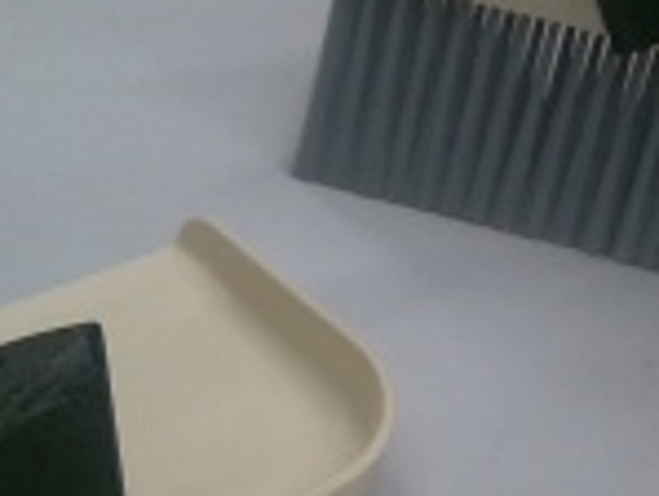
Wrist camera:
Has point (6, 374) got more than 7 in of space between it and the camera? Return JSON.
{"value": false}
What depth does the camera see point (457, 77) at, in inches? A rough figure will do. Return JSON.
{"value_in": 12}
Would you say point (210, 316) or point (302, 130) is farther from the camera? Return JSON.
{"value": "point (302, 130)"}
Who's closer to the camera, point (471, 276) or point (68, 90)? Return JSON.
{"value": "point (471, 276)"}
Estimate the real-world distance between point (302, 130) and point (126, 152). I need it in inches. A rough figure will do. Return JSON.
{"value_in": 2}
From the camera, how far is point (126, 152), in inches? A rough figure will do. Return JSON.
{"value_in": 13}
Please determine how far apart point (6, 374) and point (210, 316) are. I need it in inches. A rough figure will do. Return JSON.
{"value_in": 7}
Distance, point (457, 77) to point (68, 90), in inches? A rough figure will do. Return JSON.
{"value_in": 5}
